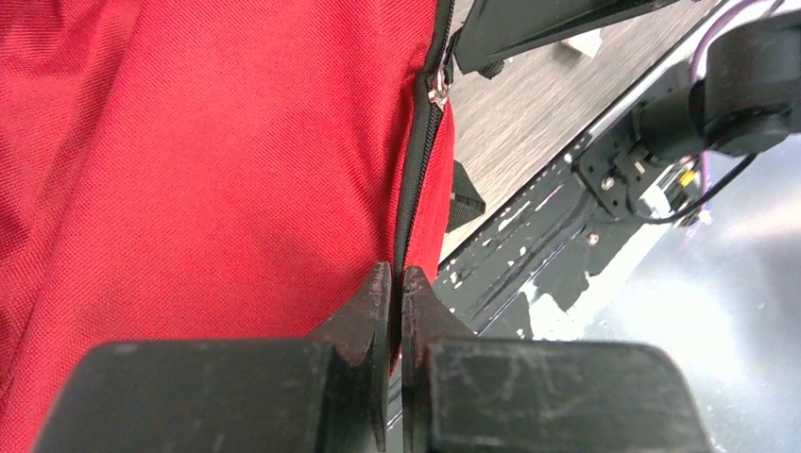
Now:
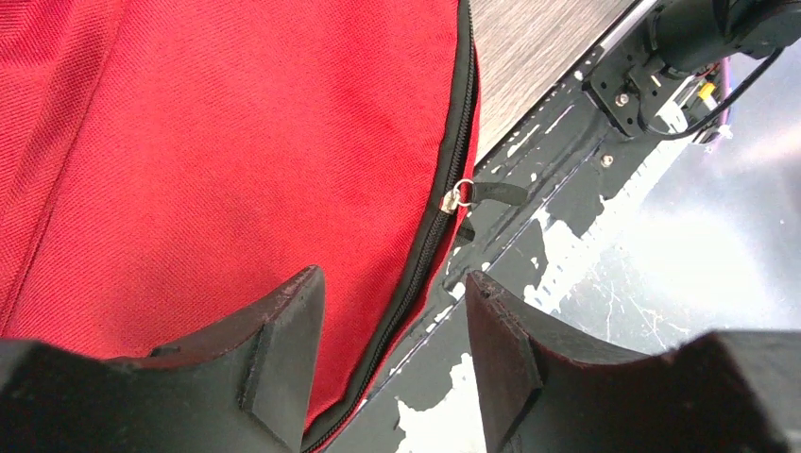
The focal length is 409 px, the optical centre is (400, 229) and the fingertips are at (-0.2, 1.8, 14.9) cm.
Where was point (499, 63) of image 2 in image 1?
[494, 143]
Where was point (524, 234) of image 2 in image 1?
[511, 306]
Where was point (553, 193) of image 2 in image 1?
[540, 268]
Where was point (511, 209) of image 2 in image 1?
[499, 281]
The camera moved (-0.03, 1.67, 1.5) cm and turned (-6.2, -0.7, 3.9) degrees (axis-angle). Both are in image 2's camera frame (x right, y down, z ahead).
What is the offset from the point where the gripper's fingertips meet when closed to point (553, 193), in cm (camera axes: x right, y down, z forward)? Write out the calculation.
In image 1: (540, 268)
Lens distortion: small
With the camera's turn undone = (540, 268) rotated by (6.2, 0.7, -3.9) degrees = (546, 214)
Shift in y = 214 - 193 = 21 px
Pixels from centre = 214 - 229 = -15 px
Depth = (focal length * move down - pixels from centre * move ahead) / shift = (409 * 1.67 - (-15) * 1.5) / 21 = (683.03 - (-22.5)) / 21 = 705.53 / 21 = 33.6 cm
Right of the camera = (x - centre x) * depth / focal length = (553 - 400) * 33.6 / 409 = 12.6 cm
Down from the camera = (y - centre y) * depth / focal length = (193 - 229) * 33.6 / 409 = -3.0 cm
From the fingertips = (right, down, depth) - fingertips = (12.6, -3.0, 33.6) - (-0.2, 1.8, 14.9) = (12.8, -4.8, 18.7) cm
Is that point where the fingertips would close? no
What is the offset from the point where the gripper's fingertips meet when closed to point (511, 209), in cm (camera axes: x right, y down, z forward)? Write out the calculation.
In image 1: (499, 281)
Lens distortion: small
With the camera's turn undone = (499, 281) rotated by (6.2, 0.7, -3.9) degrees = (505, 230)
Shift in y = 230 - 209 = 21 px
Pixels from centre = 230 - 229 = 1 px
Depth = (focal length * move down - pixels from centre * move ahead) / shift = (409 * 1.67 - 1 * 1.5) / 21 = (683.03 - 1.5) / 21 = 681.53 / 21 = 32.5 cm
Right of the camera = (x - centre x) * depth / focal length = (511 - 400) * 32.5 / 409 = 8.8 cm
Down from the camera = (y - centre y) * depth / focal length = (209 - 229) * 32.5 / 409 = -1.6 cm
From the fingertips = (right, down, depth) - fingertips = (8.8, -1.6, 32.5) - (-0.2, 1.8, 14.9) = (9.0, -3.4, 17.6) cm
Is that point where the fingertips would close? no
